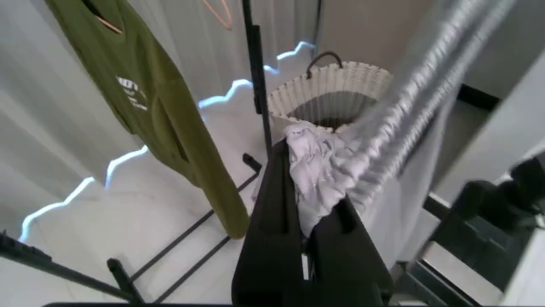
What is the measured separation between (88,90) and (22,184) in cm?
47.5

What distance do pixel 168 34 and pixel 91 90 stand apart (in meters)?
0.39

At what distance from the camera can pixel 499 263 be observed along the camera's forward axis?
52.6cm

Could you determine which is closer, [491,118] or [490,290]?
[490,290]

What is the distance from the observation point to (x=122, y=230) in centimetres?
118.2

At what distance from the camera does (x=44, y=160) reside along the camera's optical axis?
1139 mm

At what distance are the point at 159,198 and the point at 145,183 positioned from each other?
12.2 centimetres

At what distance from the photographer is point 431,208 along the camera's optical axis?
1.12 m

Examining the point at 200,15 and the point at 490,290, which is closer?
the point at 490,290

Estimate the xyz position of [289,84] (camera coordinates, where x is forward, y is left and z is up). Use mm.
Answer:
(1015, -69, 255)

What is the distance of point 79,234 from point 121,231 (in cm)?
18.5

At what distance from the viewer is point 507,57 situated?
1.26 metres

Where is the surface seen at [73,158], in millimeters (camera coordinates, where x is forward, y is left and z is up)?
(1197, 857, -16)

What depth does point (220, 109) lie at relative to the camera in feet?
5.23

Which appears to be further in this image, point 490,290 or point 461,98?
point 461,98

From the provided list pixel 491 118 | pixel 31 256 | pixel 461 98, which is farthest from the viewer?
pixel 461 98

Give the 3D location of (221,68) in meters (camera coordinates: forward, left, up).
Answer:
(1.525, 0.266, 0.473)

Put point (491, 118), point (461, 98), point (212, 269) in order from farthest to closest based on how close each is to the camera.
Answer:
point (461, 98), point (212, 269), point (491, 118)

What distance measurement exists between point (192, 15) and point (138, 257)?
1.07 m

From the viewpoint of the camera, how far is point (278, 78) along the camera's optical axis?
1.76 m

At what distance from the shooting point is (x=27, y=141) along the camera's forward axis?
1060 mm

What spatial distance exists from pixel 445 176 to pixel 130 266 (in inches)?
49.16

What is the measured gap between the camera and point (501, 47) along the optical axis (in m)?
1.25
